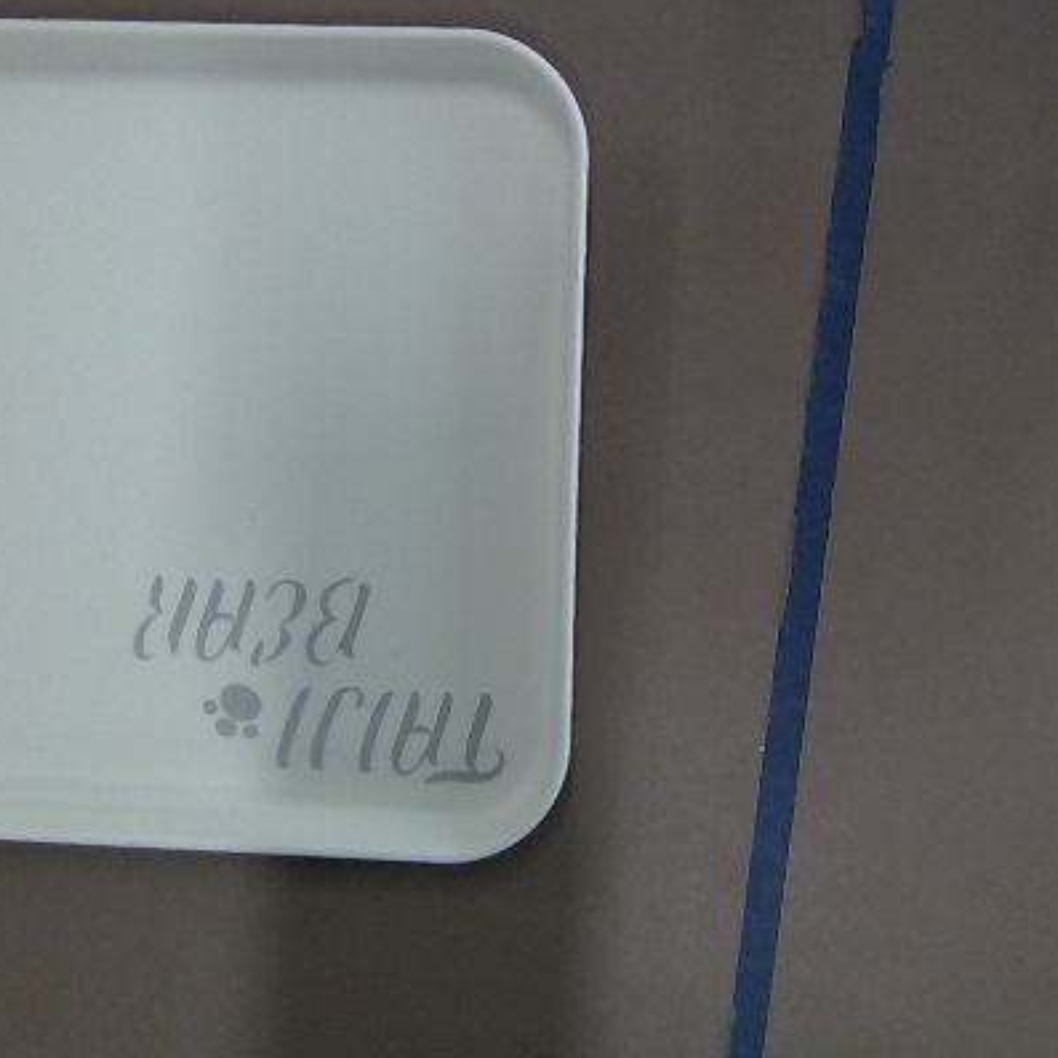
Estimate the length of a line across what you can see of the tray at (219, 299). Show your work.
Real span ≈ 22.6 cm
Opposite edges: (209, 848), (222, 27)
Apparent span = √((222 - 209)² + (848 - 27)²) = 821 px
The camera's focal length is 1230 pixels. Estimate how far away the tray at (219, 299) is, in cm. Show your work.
Depth = focal length × real span / apparent span = 1230 × 22.6 / 821 = 33.9 cm
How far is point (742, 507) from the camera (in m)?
0.338
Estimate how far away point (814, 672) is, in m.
0.339
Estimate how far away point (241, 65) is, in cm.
33.7
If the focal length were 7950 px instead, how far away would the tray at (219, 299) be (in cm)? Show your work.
Depth = focal length × real span / apparent span = 7950 × 22.6 / 821 = 218.8 cm
